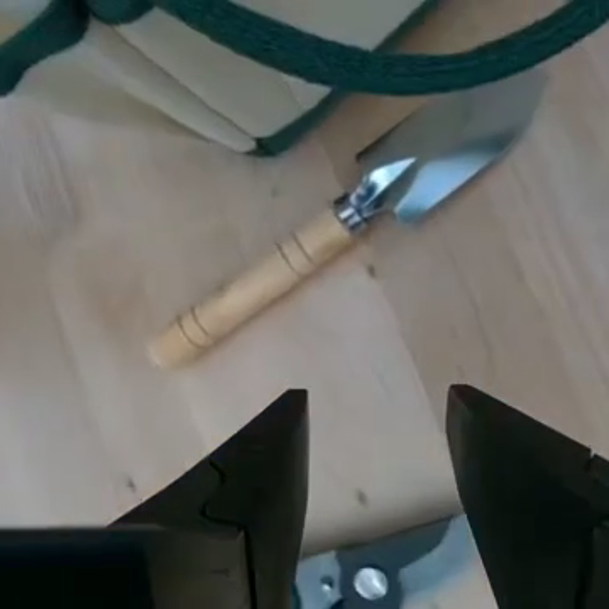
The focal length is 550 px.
Q1. In a coordinate system for this image where y increases upward, would the pale wooden handle at (320, 242) get a lower y value than the green strap at (342, 66)?
A1. yes

Q2. Suppose a leash fixed at the camera lets a toy go as far as the green strap at (342, 66) at most. Could the toy get to the pale wooden handle at (320, 242)?
A2. no

Q3. If the gripper ignored the item closer to the image's bottom edge, which of the green strap at (342, 66) or the pale wooden handle at (320, 242) would it pick?
A3. the green strap

